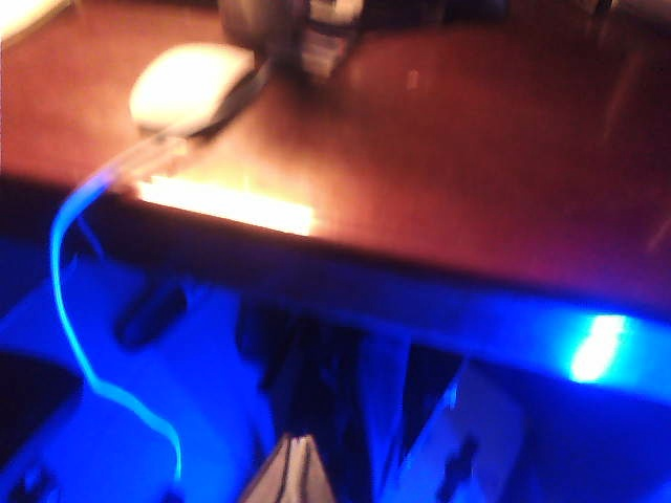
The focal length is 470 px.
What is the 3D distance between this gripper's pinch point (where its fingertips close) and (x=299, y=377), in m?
0.904

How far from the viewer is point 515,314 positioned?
236mm

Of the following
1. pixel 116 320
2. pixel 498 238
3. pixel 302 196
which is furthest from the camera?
pixel 116 320

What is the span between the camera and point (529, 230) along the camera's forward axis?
0.251 m

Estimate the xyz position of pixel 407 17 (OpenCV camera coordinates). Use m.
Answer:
(0.057, -0.213, 0.432)

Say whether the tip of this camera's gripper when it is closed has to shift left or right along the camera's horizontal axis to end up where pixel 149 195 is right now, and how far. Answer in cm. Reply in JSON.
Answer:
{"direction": "left", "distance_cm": 10.1}

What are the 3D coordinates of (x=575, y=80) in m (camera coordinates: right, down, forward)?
(0.176, -0.132, 0.366)

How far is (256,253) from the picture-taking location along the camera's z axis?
0.872 ft

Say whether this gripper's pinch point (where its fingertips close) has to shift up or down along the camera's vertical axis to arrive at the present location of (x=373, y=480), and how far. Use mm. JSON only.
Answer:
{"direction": "down", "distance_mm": 267}

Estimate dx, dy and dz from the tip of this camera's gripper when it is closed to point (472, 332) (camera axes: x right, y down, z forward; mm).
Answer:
(78, 5, 160)

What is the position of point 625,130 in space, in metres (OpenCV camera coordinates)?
(0.186, -0.081, 0.316)

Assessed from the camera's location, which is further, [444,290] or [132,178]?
[132,178]

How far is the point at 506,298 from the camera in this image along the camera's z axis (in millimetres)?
231

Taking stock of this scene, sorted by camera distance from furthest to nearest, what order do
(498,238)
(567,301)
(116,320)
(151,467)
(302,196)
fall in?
(116,320), (151,467), (302,196), (498,238), (567,301)

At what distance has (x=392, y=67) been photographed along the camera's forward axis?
1.250 ft

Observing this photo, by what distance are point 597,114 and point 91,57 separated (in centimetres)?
38.6

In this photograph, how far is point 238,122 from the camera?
32.0cm

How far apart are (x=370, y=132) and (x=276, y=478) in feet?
0.865

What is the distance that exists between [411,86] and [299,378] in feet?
2.407

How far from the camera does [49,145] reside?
299 mm

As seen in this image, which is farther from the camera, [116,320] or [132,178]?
[116,320]

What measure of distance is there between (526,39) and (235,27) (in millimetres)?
254

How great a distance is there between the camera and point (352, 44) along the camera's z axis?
0.406m

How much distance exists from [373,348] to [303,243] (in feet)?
1.599

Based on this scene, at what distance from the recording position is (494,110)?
1.096 feet

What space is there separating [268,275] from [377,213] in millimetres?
73

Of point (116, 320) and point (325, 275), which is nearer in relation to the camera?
point (325, 275)
